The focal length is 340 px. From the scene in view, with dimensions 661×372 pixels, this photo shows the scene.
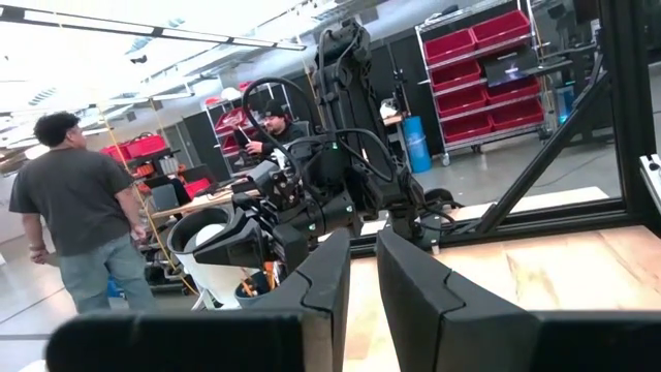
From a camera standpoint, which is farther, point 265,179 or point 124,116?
point 124,116

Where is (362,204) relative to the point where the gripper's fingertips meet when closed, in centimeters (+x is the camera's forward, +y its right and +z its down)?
(37.3, 3.1, 0.3)

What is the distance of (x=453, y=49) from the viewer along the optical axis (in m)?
3.961

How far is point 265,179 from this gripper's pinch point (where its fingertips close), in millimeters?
292

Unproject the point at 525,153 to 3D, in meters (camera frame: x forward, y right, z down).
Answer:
(3.698, 2.137, -0.395)

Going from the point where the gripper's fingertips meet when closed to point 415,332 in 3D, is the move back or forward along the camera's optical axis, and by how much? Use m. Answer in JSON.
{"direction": "back", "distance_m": 0.040}

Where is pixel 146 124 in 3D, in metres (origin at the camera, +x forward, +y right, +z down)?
(4.976, -2.805, -0.965)

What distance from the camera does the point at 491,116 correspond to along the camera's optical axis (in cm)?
399.2

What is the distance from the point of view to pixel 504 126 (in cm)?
396.3

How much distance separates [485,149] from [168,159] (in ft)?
12.267

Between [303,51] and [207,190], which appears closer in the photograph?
[207,190]

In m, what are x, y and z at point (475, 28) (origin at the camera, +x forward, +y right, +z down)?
(3.842, 1.649, -1.860)

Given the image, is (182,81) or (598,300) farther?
(182,81)

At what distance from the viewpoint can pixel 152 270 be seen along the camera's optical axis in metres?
2.996

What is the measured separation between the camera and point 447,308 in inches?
2.31

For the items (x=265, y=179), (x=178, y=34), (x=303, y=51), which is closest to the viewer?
(x=265, y=179)

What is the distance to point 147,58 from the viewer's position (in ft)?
15.925

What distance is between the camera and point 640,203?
1.604 ft

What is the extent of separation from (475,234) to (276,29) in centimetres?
483.4

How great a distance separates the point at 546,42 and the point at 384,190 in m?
3.995

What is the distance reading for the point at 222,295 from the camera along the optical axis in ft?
1.894

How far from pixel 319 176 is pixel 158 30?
374.5cm

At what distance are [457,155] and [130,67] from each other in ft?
15.769

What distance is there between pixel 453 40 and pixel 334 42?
4.008m

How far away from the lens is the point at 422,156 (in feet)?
13.437

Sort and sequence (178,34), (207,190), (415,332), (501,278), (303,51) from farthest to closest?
(303,51) → (178,34) → (207,190) → (501,278) → (415,332)

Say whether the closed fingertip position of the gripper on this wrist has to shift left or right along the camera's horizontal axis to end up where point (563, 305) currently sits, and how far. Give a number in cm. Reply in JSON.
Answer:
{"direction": "right", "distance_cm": 26.7}
